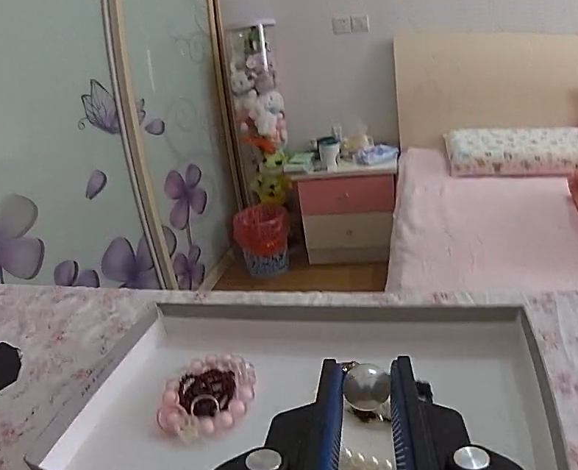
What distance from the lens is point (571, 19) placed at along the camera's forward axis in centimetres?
171.2

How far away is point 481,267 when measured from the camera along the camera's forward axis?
3.449ft

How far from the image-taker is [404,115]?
6.747 ft

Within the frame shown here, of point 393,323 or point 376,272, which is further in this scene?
point 376,272

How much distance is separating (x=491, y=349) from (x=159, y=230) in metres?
1.568

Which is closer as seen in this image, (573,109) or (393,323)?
(393,323)

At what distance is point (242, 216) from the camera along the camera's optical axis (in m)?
2.173

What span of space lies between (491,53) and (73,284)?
1962 mm

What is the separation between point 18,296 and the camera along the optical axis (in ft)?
1.904

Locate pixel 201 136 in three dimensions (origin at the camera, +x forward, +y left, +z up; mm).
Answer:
(2104, 422, 465)

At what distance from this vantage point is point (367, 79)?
2.128 meters

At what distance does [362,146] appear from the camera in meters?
2.096

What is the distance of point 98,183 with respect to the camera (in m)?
1.441

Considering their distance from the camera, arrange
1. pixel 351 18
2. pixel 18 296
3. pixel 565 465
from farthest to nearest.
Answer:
pixel 351 18 → pixel 18 296 → pixel 565 465

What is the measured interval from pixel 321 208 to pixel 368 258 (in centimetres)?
31.7

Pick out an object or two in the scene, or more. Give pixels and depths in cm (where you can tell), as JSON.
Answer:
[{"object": "dark red bead bracelet", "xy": [210, 388]}, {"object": "like silver ball", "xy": [365, 386], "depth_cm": 12.4}]

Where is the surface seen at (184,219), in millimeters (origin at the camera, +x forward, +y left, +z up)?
(1946, 455, 69)

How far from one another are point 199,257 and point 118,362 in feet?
5.648
